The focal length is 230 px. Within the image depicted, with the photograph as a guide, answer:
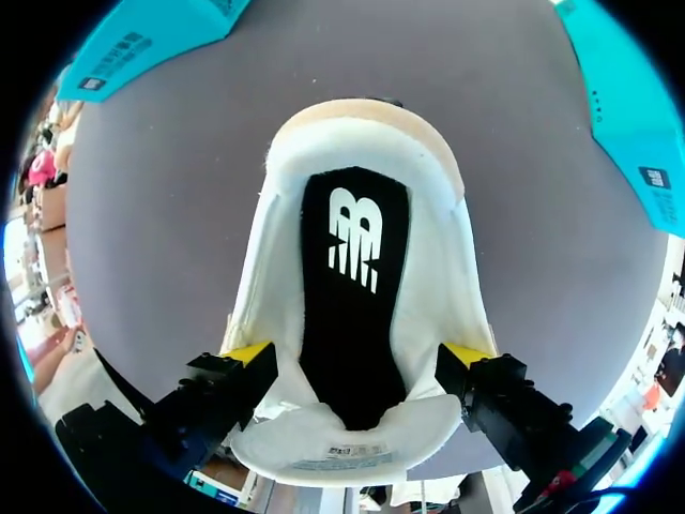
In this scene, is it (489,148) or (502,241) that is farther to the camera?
(502,241)

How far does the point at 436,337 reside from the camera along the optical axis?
10.9 cm

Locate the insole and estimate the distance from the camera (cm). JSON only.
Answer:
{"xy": [354, 311], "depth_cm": 13.6}

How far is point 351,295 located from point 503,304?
0.474 ft

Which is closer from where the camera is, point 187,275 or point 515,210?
point 515,210

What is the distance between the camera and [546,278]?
16.5cm

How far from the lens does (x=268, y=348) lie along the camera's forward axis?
9.5 centimetres

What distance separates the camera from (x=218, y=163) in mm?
148

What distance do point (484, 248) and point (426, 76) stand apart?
0.479 ft

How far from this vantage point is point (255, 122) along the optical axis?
5.45 inches

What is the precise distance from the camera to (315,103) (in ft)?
0.440

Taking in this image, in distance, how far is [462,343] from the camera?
9.4cm

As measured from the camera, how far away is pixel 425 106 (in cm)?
13.2

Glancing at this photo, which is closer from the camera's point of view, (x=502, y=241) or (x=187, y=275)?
(x=502, y=241)

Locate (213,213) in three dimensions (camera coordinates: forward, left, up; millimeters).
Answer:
(160, 122, 42)

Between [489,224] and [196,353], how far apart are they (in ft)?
1.110

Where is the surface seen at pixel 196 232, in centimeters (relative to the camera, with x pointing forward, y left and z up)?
(16.6, 14.6, 2.8)

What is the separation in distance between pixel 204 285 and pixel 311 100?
187 millimetres
